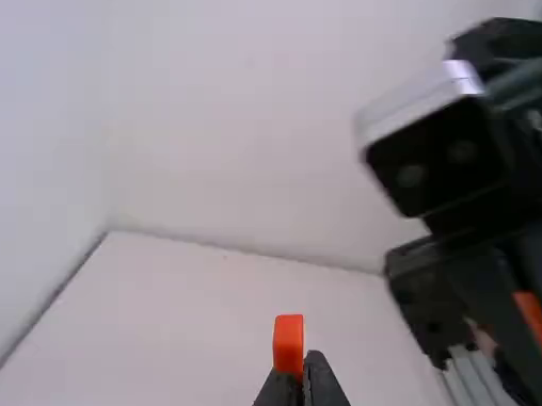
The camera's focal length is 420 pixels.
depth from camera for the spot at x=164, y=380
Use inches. It's about 23.6 inches away.
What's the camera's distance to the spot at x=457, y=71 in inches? Its depth is about 4.9 inches.
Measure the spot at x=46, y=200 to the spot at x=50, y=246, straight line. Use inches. About 3.4 inches, straight-line.
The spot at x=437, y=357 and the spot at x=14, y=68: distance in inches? Somewhere around 23.1 inches.
